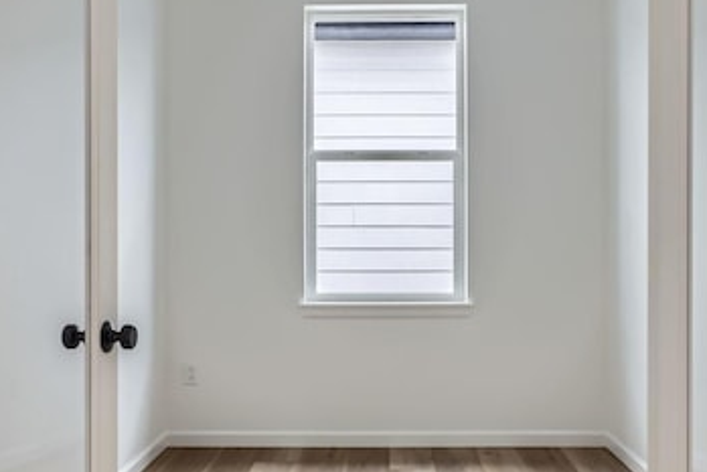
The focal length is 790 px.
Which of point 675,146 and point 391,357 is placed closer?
point 675,146

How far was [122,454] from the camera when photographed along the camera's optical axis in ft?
12.4

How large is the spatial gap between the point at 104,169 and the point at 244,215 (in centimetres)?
280

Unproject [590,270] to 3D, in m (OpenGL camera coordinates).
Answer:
(1.33, -0.19, -4.38)

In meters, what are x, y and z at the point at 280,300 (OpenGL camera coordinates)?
(-0.41, -0.36, -4.46)

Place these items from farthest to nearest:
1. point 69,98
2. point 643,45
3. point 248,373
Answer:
1. point 248,373
2. point 643,45
3. point 69,98

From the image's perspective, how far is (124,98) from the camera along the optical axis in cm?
378

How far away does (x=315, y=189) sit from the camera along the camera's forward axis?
449 centimetres

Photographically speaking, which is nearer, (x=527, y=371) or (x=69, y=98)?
(x=69, y=98)

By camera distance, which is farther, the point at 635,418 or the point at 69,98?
the point at 635,418

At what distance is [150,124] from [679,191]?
313 centimetres

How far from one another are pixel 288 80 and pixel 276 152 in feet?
1.36

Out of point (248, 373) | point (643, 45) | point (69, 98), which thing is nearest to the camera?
point (69, 98)

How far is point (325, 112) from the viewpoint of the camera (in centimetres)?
450

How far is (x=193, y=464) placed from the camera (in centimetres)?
411

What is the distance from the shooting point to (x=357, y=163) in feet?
14.7

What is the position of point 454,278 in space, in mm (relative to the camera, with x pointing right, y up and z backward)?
(576, -242, -4468)

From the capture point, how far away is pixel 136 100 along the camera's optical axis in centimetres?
396

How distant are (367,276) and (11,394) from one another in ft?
10.2

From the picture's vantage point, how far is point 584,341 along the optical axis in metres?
4.38

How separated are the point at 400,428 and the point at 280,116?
6.16 feet

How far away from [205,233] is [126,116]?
0.91 m

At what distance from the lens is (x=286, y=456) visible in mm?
4258
